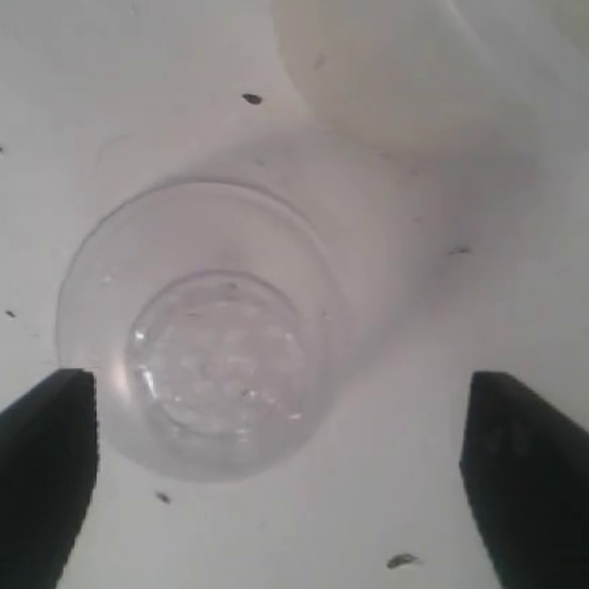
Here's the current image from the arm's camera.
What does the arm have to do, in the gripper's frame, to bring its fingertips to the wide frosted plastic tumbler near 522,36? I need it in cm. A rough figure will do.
right 8, then up 5, then forward 14
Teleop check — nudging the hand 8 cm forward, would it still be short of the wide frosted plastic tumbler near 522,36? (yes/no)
yes
